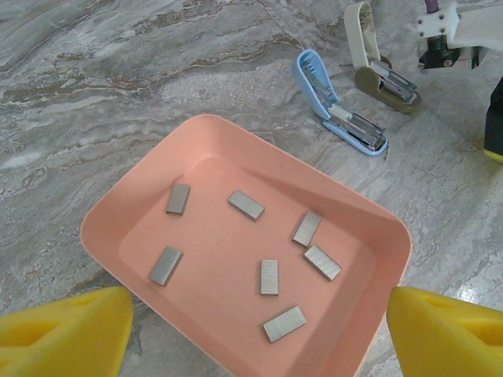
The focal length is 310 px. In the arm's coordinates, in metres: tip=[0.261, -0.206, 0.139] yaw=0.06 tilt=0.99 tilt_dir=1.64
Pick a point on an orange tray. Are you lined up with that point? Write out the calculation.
Orange tray: pixel (377, 228)
Where the gripper would land if lowered vertically: (263, 342)
Gap right in the image ≈ 0.080 m
Gap up in the image ≈ 0.069 m
Image right, in the arm's axes = (cos(yaw), sin(yaw)) = (cos(0.06), sin(0.06)) = (0.998, 0.060)
Image up, in the arm's axes = (-sin(yaw), cos(yaw)) = (-0.060, 0.998)
Move = gap right * image right + gap up * image up = 0.080 * (0.998, 0.060) + 0.069 * (-0.060, 0.998) = (0.076, 0.074) m
Goal = tip + move = (0.261, -0.206) + (0.076, 0.074) = (0.337, -0.132) m
Distance to move = sqrt(0.076^2 + 0.074^2) = 0.106 m
Lined up (within 0.02 m)? 0.106 >= 0.02, so no
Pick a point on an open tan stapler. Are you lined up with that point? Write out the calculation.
Open tan stapler: pixel (377, 72)
Where the gripper would land if lowered vertically: (263, 342)
Gap right in the image ≈ 0.111 m
Gap up in the image ≈ 0.228 m
Image right, in the arm's axes = (cos(yaw), sin(yaw)) = (cos(0.06), sin(0.06)) = (0.998, 0.060)
Image up, in the arm's axes = (-sin(yaw), cos(yaw)) = (-0.060, 0.998)
Move = gap right * image right + gap up * image up = 0.111 * (0.998, 0.060) + 0.228 * (-0.060, 0.998) = (0.097, 0.234) m
Goal = tip + move = (0.261, -0.206) + (0.097, 0.234) = (0.358, 0.028) m
Distance to move = sqrt(0.097^2 + 0.234^2) = 0.253 m
Lined up (within 0.02 m)? 0.253 >= 0.02, so no
